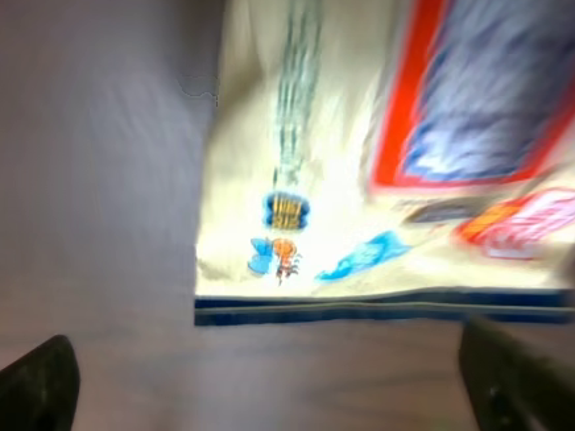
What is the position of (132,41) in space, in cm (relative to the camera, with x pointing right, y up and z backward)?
(-4.3, 4.8, -11.4)

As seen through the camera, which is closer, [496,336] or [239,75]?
[496,336]

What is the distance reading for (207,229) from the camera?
0.158 m

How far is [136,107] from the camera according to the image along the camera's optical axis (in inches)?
5.01

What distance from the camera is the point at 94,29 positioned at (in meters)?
0.112

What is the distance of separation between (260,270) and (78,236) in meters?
0.072

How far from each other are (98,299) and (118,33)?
0.119 metres

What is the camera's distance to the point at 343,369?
0.734 ft

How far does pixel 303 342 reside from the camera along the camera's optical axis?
20.8 centimetres

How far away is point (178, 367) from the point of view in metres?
0.220

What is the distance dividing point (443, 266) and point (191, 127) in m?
0.113

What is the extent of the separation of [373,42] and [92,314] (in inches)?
6.43

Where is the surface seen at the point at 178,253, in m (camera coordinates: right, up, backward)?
(-0.043, -0.015, -0.168)

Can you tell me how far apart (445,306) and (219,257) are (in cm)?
10.1

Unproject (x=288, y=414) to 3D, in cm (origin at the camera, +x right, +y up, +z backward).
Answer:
(0.0, -11.7, -25.4)

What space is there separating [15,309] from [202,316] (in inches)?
3.41

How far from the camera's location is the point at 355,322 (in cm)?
19.9

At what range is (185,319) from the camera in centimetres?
19.5

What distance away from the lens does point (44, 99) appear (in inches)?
4.88

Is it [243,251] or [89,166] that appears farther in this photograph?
[243,251]

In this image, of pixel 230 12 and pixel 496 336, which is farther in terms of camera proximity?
pixel 230 12

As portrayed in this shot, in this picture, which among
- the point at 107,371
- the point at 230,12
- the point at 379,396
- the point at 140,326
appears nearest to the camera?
the point at 230,12

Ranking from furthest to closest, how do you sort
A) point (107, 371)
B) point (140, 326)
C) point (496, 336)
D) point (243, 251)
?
point (107, 371) > point (140, 326) > point (243, 251) > point (496, 336)
